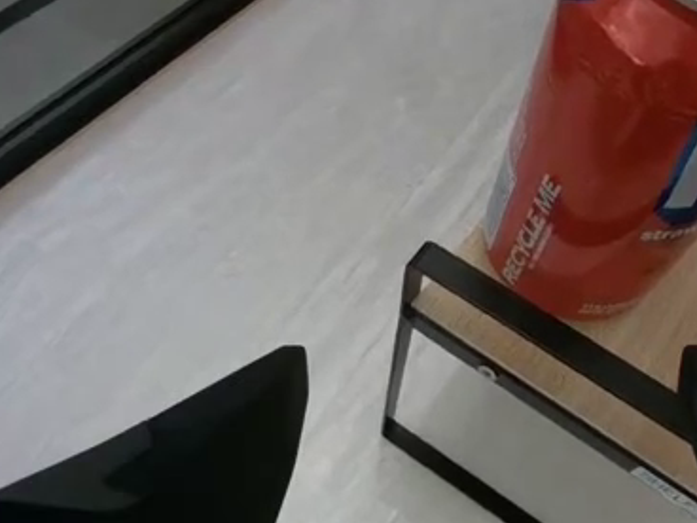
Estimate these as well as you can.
[request] Is point (91, 459) less than 11 cm away from where the picture was taken?
A: No
B: Yes
[reply] B
[request] I want to know how far point (84, 54) is from the camera.
A: 48.6 cm
B: 22.8 cm
[reply] A
[request] quick q: point (218, 52) farther from cam than point (410, 271)?
A: No
B: Yes
[reply] B
[request] Of point (275, 271) and point (499, 357), which lies nearer to the camera?
A: point (275, 271)
B: point (499, 357)
[reply] B
[request] Work out how far point (476, 122) is from the camera's viewpoint.
A: 44.7 cm
B: 119.8 cm
C: 73.2 cm
[reply] A
[request] distance from point (218, 52) to point (275, 271)?
A: 30.2 cm
B: 13.1 cm
C: 19.9 cm
[reply] C
